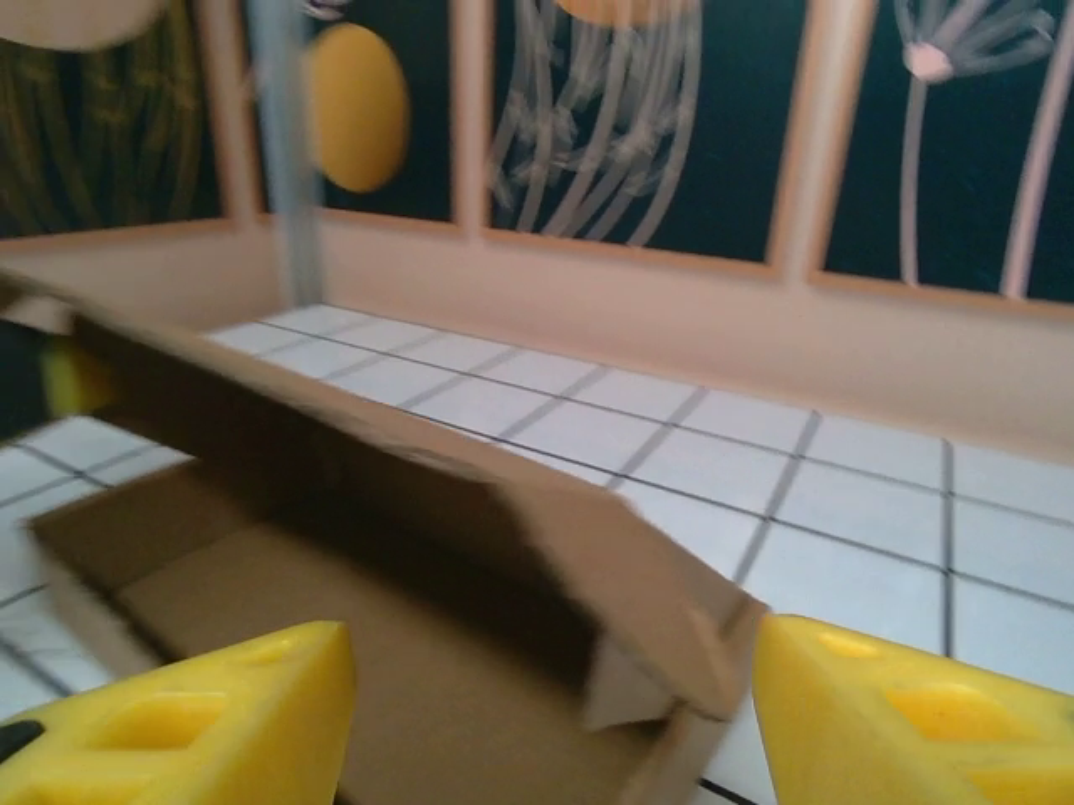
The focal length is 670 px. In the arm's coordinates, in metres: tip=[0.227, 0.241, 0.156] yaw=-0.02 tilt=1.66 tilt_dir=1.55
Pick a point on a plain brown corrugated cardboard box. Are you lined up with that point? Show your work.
Plain brown corrugated cardboard box: at (549, 654)
Going straight down, the gripper lands: below the picture
Offset right in the picture ~ 0.003 m
Offset up in the picture ~ 0.155 m
Picture right, in the arm's axes = (cos(yaw), sin(yaw)) = (cos(-0.02), sin(-0.02)) = (1.000, -0.020)
Picture up, in the arm's axes = (-sin(yaw), cos(yaw)) = (0.020, 1.000)
Move = offset right * picture right + offset up * picture up = 0.003 * (1.000, -0.020) + 0.155 * (0.020, 1.000) = (0.006, 0.155) m
Target = tip + move = (0.227, 0.241) + (0.006, 0.155) = (0.233, 0.396) m
Distance to move = sqrt(0.006**2 + 0.155**2) = 0.155 m
Lined up (within 0.02 m)? 0.155 >= 0.02, so no
